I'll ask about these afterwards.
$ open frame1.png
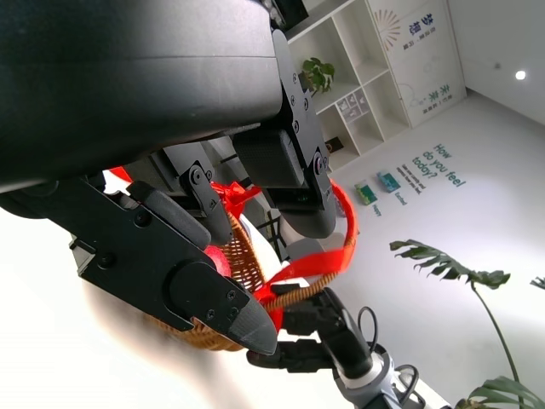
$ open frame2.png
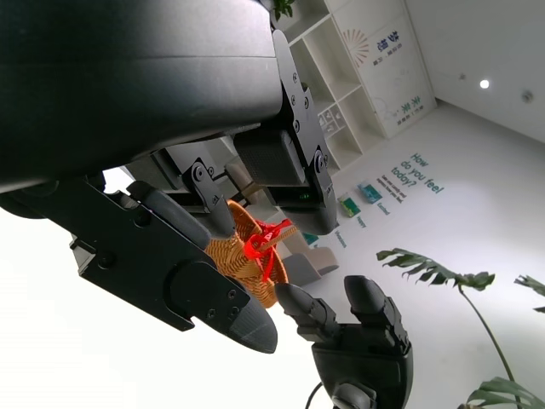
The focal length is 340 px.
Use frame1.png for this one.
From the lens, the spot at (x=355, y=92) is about 4.0 m away.
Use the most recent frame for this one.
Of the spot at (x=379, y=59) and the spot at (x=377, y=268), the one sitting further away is the spot at (x=379, y=59).
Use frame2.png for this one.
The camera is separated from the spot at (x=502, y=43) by 2.8 m.
